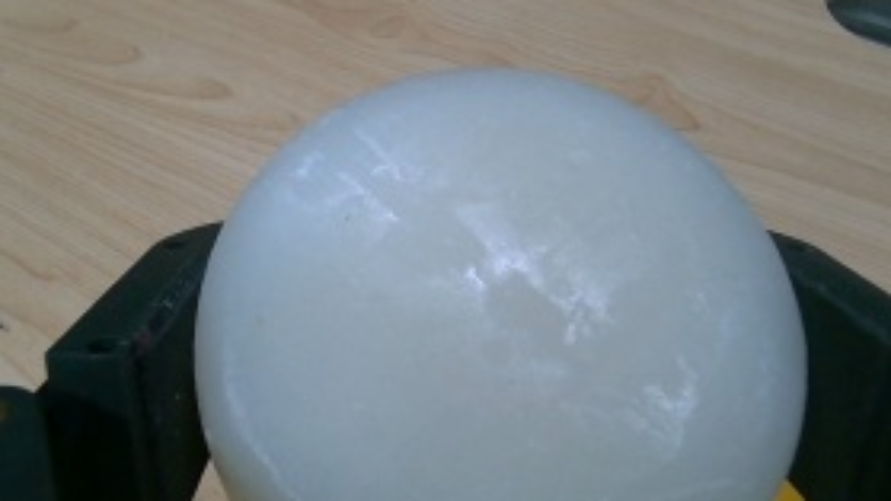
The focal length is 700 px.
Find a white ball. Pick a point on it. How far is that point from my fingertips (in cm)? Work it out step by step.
Where the fingertips would meet: pixel (472, 282), depth: about 11.2 cm
White ball: pixel (499, 333), depth: about 6.8 cm
Ahead = object depth - fingertip depth = 6.8 - 11.2 = -4.4 cm
Right of the fingertips: about -0.1 cm
Down from the fingertips: about 0.2 cm
Straight-line distance = sqrt(ahead^2 + right^2 + down^2) = sqrt((-4.4)^2 + (-0.1)^2 + 0.2^2) = 4.4 cm
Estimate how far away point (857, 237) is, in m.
0.21
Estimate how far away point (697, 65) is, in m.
0.26
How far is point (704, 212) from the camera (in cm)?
7.6
